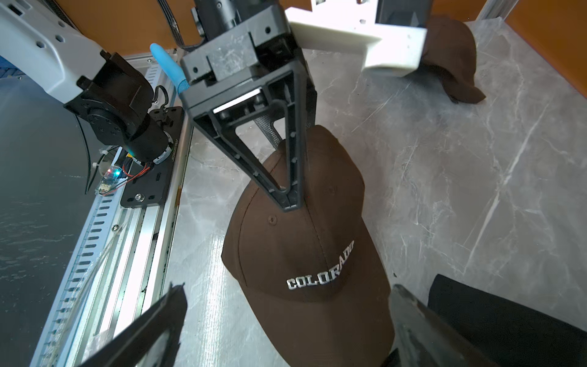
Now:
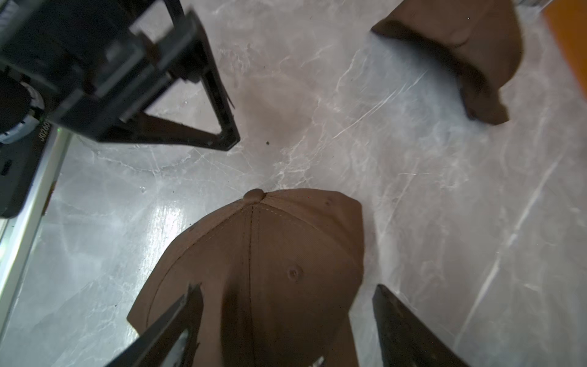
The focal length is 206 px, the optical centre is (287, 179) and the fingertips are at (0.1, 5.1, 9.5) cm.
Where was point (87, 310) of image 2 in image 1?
[211, 249]
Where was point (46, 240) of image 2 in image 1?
[182, 214]
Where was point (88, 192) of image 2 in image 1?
[202, 185]
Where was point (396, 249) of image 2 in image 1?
[410, 196]
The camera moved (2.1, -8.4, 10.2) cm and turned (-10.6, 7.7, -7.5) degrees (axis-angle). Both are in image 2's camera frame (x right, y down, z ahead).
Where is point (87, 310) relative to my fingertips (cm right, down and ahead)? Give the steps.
Same point in image 1: (211, 249)
Lens distortion: small
Corrected for the turn = (211, 249) rotated by (10.6, -7.7, 7.5) degrees = (175, 199)
Shift in y = 199 − 310 = -111 px
Pixels from centre = 199 − 179 = 20 px
Depth = (focal length × move down − pixels from centre × move ahead) / shift = (206 × (-8.4) − 20 × 10.2) / (-111) = (-1730.4 − 204) / (-111) = -1934.4 / (-111) = 17.4 cm
Right of the camera ≈ -16.9 cm
Down from the camera ≈ 10.4 cm
Offset = (right, down, depth) − fingertips = (-16.9, 10.4, 17.4) − (0.1, 5.1, 9.5) = (-17.0, 5.3, 7.9) cm
Would the fingertips close on that exact spot? no
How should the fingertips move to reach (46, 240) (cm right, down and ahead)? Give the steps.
Same point in image 1: (182, 214)
Lens distortion: small
Corrected for the turn = (182, 214) rotated by (10.6, -7.7, 7.5) degrees = (144, 160)
Shift in x = 144 − 46 = 98 px
Pixels from centre = 144 − 287 = -143 px
Depth = (focal length × move right − pixels from centre × move ahead) / shift = (206 × 2.1 − (-143) × 10.2) / 98 = (432.6 − (-1458.6)) / 98 = 1891.2 / 98 = 19.3 cm
Right of the camera ≈ -22.6 cm
Down from the camera ≈ 5.4 cm
Offset = (right, down, depth) − fingertips = (-22.6, 5.4, 19.3) − (0.1, 5.1, 9.5) = (-22.7, 0.3, 9.8) cm
Would the fingertips close on that exact spot? no
